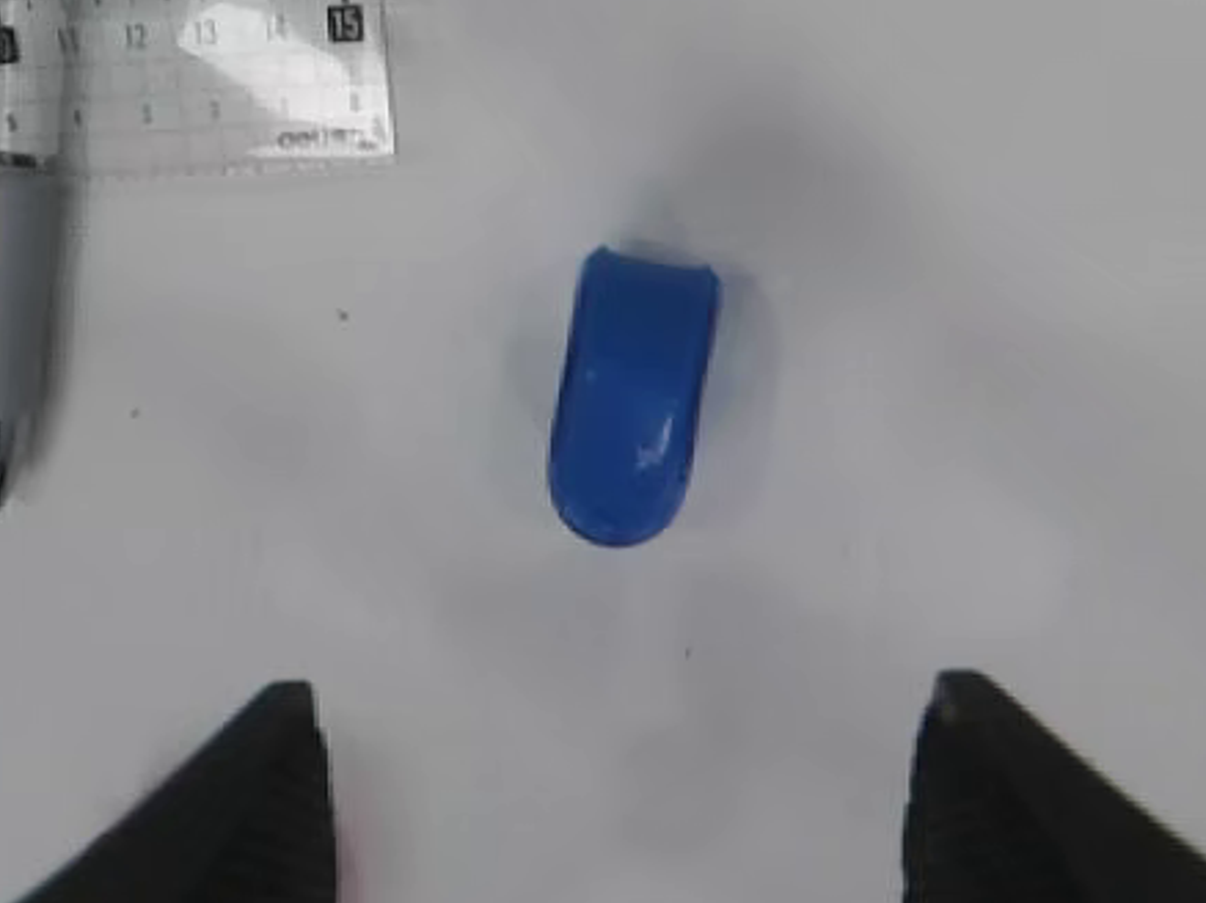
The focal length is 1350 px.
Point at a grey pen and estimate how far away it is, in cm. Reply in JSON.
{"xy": [17, 238], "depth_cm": 20.1}
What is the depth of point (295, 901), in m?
0.10
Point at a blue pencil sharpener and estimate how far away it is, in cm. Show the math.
Position in the image: (634, 400)
Opposite edges: (603, 547), (655, 260)
Apparent size = √((655 − 603)² + (547 − 260)²) = 292 px
Physical size ≈ 4.0 cm
Distance = focal length × physical size / apparent size = 1350 × 4.0 / 292 = 18.5 cm
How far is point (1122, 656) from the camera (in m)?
0.22
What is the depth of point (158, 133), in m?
0.20
